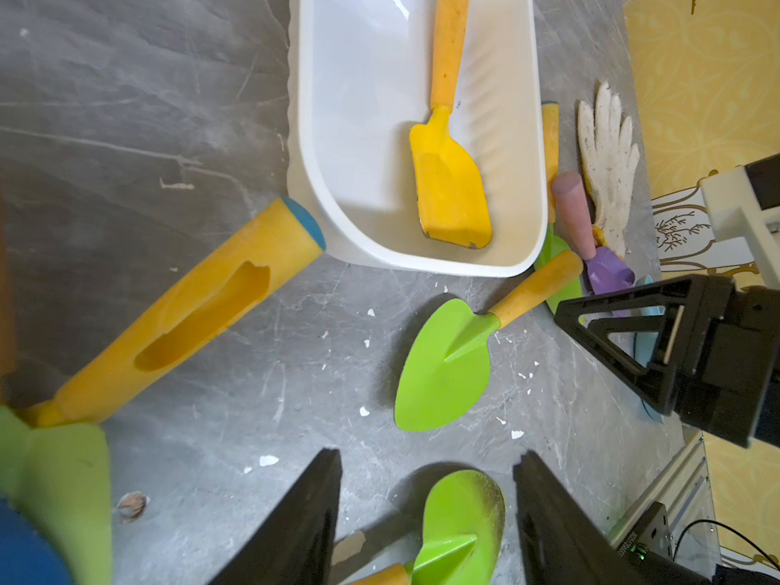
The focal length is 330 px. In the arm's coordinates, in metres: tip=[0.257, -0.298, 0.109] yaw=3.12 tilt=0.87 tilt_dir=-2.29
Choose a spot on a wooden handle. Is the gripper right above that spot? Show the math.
Wooden handle: at (560, 271)
Where the gripper would land: (305, 408)
Error right in the picture ~ 0.207 m
Error up in the picture ~ 0.089 m
Picture right, in the arm's axes = (cos(yaw), sin(yaw)) = (cos(3.12), sin(3.12)) = (-1.000, 0.022)
Picture up, in the arm's axes = (-sin(yaw), cos(yaw)) = (-0.022, -1.000)
Move = error right * picture right + error up * picture up = 0.207 * (-1.000, 0.022) + 0.089 * (-0.022, -1.000) = (-0.209, -0.084) m
New position = tip + move = (0.257, -0.298) + (-0.209, -0.084) = (0.048, -0.382) m
Length of the move = sqrt((-0.209)**2 + (-0.084)**2) = 0.225 m
Lined up (within 0.02 m)? 0.225 >= 0.02, so no
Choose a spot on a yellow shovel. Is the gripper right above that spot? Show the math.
Yellow shovel: at (450, 187)
Where the gripper would land: (305, 408)
Error right in the picture ~ 0.090 m
Error up in the picture ~ 0.135 m
Picture right, in the arm's axes = (cos(yaw), sin(yaw)) = (cos(3.12), sin(3.12)) = (-1.000, 0.022)
Picture up, in the arm's axes = (-sin(yaw), cos(yaw)) = (-0.022, -1.000)
Move = error right * picture right + error up * picture up = 0.090 * (-1.000, 0.022) + 0.135 * (-0.022, -1.000) = (-0.093, -0.133) m
New position = tip + move = (0.257, -0.298) + (-0.093, -0.133) = (0.164, -0.431) m
Length of the move = sqrt((-0.093)**2 + (-0.133)**2) = 0.162 m
Lined up (within 0.02 m)? 0.162 >= 0.02, so no
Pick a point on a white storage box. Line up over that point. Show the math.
White storage box: at (359, 43)
Where the gripper would land: (305, 408)
Error right in the picture ~ 0.022 m
Error up in the picture ~ 0.219 m
Picture right, in the arm's axes = (cos(yaw), sin(yaw)) = (cos(3.12), sin(3.12)) = (-1.000, 0.022)
Picture up, in the arm's axes = (-sin(yaw), cos(yaw)) = (-0.022, -1.000)
Move = error right * picture right + error up * picture up = 0.022 * (-1.000, 0.022) + 0.219 * (-0.022, -1.000) = (-0.027, -0.219) m
New position = tip + move = (0.257, -0.298) + (-0.027, -0.219) = (0.230, -0.517) m
Length of the move = sqrt((-0.027)**2 + (-0.219)**2) = 0.221 m
Already lined up (within 0.02 m)? 0.221 >= 0.02, so no
